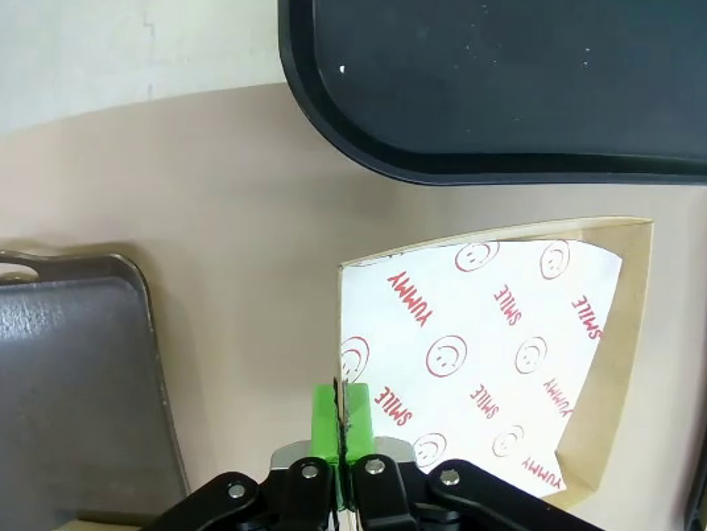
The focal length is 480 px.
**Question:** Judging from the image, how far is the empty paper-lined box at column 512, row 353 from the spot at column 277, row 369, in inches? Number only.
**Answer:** 8.3

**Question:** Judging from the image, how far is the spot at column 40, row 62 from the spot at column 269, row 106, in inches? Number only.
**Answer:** 7.8

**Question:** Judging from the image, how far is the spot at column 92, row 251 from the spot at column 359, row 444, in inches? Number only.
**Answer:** 11.2

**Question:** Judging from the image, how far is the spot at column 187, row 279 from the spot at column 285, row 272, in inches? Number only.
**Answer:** 2.8

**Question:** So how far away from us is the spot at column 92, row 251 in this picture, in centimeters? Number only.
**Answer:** 32.0

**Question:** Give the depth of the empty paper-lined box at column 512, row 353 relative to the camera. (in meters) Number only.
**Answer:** 0.167

